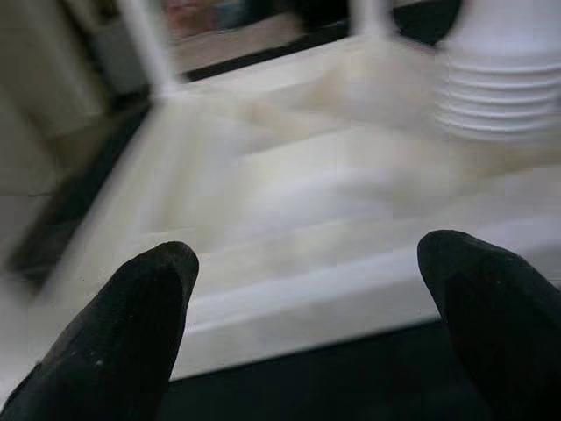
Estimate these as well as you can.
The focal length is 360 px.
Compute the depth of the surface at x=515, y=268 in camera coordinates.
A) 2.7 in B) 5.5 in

A)

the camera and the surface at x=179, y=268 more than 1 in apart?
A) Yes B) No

A)

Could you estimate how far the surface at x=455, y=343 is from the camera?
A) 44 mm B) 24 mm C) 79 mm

C)

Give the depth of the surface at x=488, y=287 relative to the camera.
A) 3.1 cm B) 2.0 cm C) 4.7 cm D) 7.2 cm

D)

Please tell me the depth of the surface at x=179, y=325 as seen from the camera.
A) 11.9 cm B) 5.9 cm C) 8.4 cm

C)

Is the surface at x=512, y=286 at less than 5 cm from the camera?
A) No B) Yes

A)

